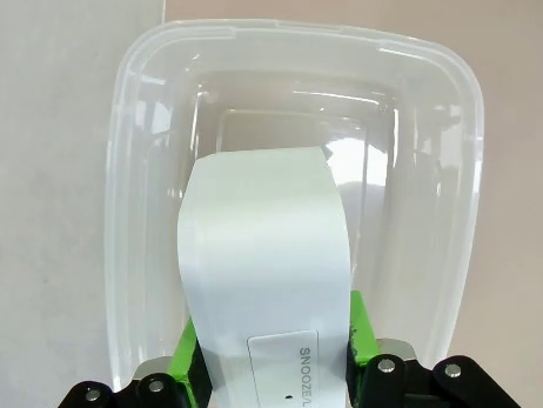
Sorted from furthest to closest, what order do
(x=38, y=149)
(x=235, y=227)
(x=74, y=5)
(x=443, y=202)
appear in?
(x=38, y=149) → (x=74, y=5) → (x=443, y=202) → (x=235, y=227)

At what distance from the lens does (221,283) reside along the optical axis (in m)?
0.114

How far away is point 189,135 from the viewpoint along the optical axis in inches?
12.60

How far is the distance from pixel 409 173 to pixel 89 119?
1117 millimetres

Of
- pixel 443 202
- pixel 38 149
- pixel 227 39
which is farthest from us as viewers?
pixel 38 149

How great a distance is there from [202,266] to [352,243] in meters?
0.241

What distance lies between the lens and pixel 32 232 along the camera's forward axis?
4.174 ft

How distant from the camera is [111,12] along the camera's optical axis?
1.124 m

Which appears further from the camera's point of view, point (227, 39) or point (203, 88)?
point (203, 88)

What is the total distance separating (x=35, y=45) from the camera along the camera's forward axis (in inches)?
44.95

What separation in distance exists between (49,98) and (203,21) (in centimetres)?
119.4

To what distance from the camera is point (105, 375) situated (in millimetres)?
1381

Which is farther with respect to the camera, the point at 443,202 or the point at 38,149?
the point at 38,149

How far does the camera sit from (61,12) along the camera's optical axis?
3.676ft

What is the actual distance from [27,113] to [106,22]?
38.8 centimetres

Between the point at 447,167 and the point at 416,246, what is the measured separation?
108 mm

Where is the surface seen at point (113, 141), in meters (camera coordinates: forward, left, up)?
(0.223, 0.087, 0.035)

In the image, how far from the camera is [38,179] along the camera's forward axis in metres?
1.234

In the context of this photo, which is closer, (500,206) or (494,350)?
(500,206)

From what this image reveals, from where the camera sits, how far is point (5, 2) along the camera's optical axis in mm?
1106

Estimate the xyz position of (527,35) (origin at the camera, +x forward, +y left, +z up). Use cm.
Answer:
(30.0, -22.1, 14.3)

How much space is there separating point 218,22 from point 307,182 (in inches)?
5.09

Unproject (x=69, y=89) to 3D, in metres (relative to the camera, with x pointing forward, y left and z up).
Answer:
(1.175, 0.617, 0.352)
